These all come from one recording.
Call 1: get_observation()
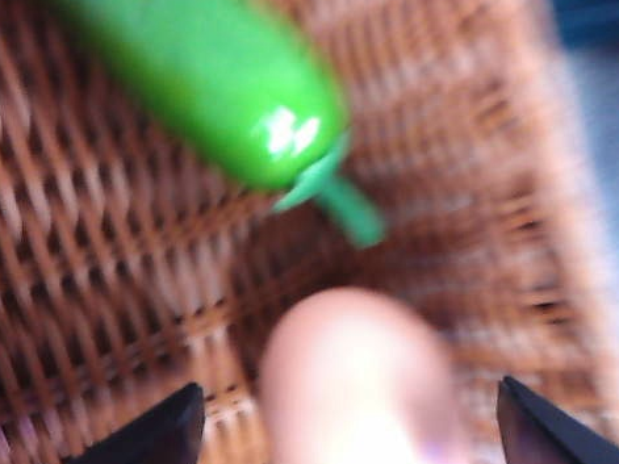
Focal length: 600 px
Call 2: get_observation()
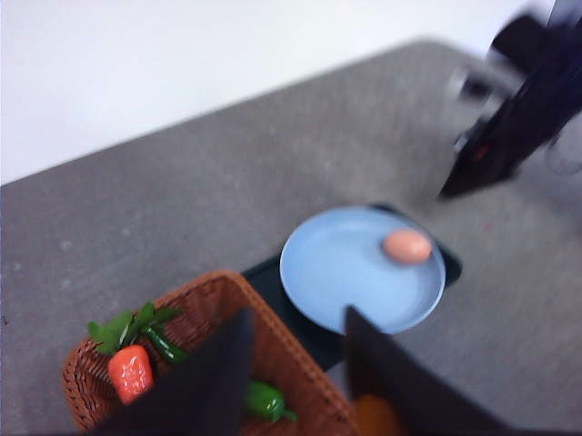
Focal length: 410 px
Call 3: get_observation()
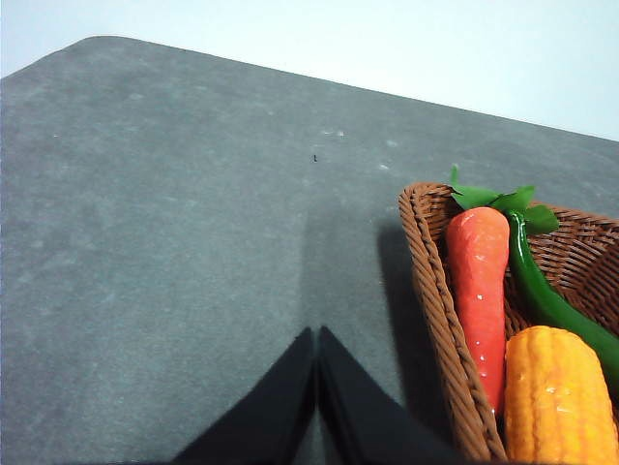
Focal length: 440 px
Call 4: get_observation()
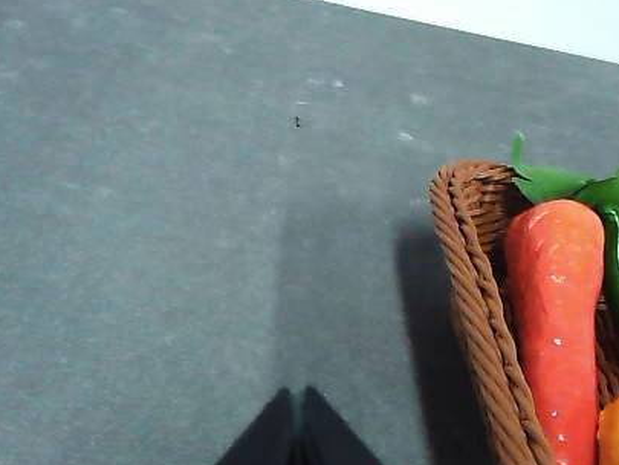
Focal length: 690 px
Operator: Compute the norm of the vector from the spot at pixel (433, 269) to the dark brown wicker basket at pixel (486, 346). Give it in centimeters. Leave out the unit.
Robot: 14.4
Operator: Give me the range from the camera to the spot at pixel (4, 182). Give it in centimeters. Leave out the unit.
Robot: 35.1
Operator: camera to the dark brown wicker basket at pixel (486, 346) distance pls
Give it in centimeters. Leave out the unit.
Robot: 22.6
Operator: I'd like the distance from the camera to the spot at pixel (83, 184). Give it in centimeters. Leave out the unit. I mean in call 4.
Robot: 36.4
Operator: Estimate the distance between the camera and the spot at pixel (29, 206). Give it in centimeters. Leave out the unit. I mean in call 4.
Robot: 34.0
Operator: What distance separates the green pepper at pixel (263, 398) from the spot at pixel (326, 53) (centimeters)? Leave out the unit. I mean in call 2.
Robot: 76.8
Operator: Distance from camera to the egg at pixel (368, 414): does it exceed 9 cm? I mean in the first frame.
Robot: Yes
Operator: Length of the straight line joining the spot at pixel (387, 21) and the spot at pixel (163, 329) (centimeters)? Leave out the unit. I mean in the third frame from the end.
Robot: 86.9
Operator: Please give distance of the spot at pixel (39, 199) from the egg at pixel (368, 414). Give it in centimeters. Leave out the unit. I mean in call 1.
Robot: 8.1
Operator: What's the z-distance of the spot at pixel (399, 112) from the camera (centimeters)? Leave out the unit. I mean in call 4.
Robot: 52.7
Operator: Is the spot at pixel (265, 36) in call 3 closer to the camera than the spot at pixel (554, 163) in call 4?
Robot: No
